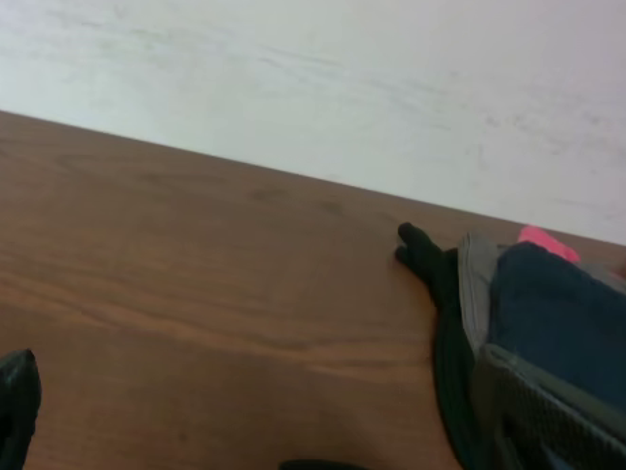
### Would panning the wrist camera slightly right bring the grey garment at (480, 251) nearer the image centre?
Yes.

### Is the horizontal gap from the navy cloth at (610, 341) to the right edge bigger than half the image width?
No.

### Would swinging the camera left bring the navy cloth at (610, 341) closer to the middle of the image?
No.

